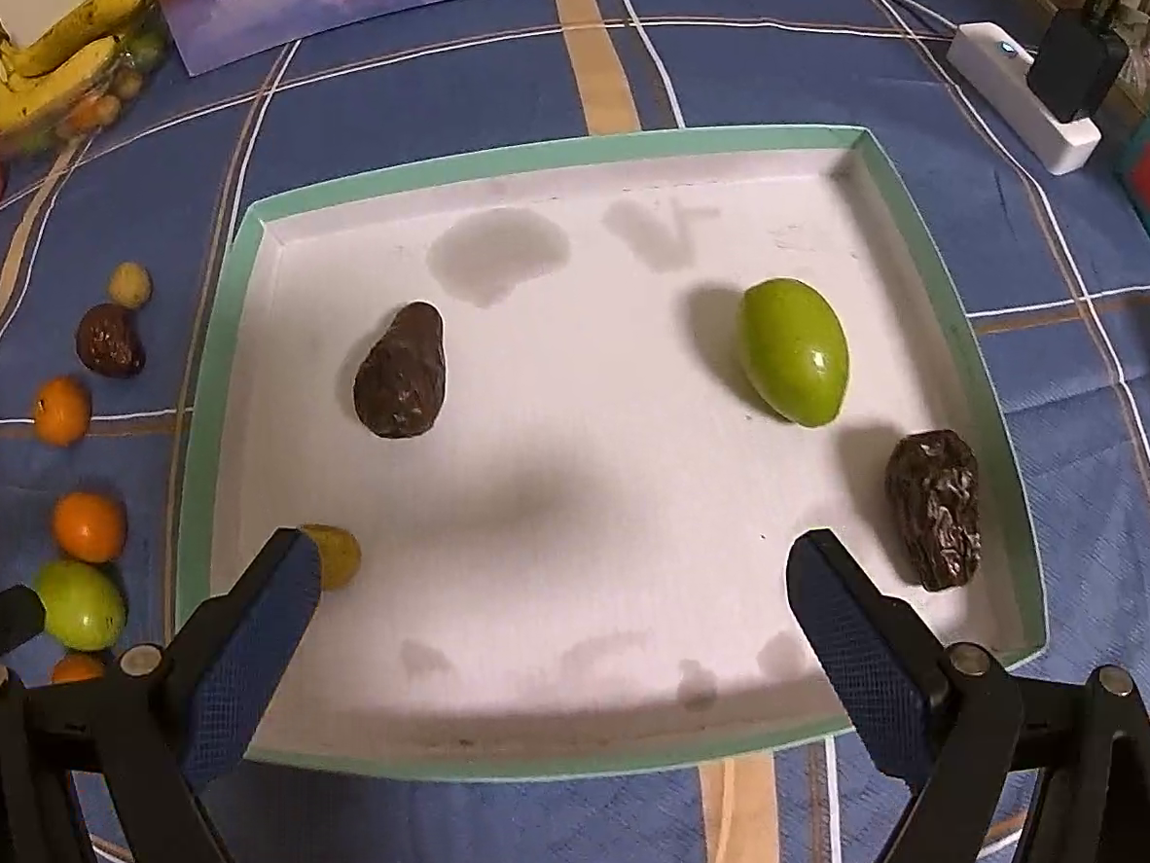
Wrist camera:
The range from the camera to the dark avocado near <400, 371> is 19.5 centimetres.
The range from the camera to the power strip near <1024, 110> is 25.1 centimetres.
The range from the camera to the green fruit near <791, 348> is 18.2 centimetres.
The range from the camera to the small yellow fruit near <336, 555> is 18.2 centimetres.
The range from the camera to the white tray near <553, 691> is 17.3 centimetres.
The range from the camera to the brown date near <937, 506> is 15.6 centimetres.
